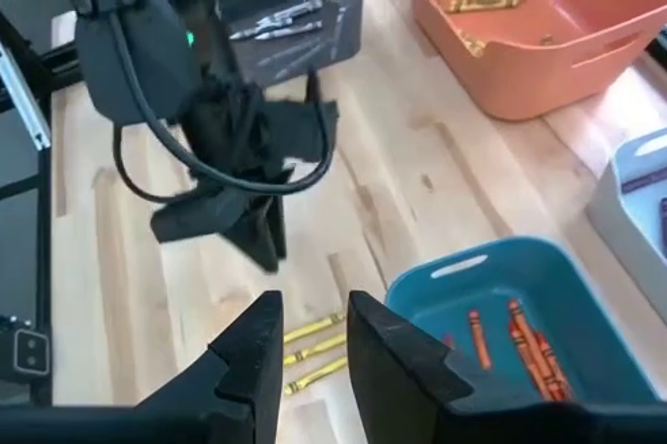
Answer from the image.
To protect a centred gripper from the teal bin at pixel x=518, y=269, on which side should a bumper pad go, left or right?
right
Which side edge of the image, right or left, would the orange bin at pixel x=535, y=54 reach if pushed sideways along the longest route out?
left
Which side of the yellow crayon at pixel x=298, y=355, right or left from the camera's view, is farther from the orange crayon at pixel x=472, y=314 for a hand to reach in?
left
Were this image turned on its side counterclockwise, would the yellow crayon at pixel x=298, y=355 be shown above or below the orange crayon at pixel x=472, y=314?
below
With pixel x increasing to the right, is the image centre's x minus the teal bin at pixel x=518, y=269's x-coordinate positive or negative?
negative
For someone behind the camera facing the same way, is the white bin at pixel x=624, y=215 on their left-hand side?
no
